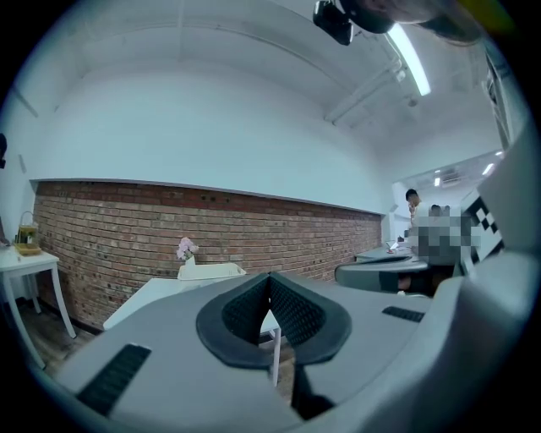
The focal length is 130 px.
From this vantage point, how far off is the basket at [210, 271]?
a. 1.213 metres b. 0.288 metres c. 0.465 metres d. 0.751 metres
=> d
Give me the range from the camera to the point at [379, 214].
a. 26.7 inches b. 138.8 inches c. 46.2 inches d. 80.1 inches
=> d
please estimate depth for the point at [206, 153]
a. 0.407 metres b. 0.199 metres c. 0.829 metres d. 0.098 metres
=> c
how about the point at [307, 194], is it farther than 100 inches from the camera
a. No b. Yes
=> a
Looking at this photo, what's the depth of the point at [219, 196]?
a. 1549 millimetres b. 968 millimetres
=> b
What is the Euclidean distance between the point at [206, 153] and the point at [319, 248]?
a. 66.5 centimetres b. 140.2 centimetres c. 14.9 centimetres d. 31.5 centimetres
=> b
